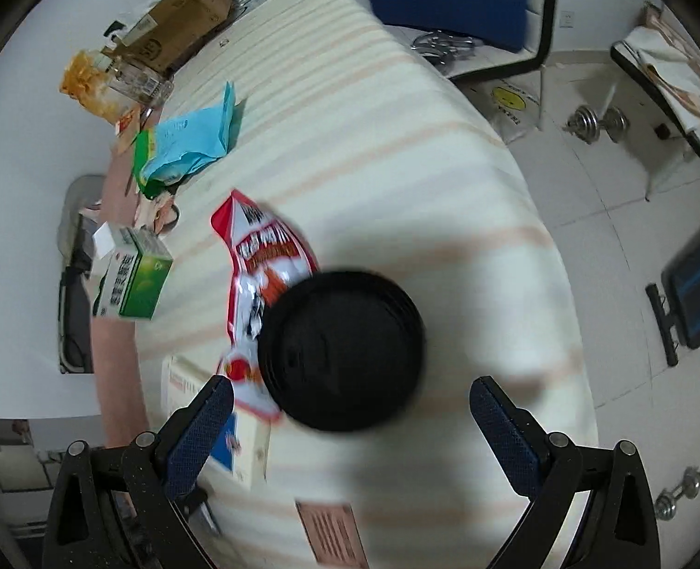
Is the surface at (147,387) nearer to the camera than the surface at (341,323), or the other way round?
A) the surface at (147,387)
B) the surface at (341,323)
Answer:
B
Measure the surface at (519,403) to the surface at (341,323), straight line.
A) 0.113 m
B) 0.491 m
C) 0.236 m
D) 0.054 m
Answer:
A
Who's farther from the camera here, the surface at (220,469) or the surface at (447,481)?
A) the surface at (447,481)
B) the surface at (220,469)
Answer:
B
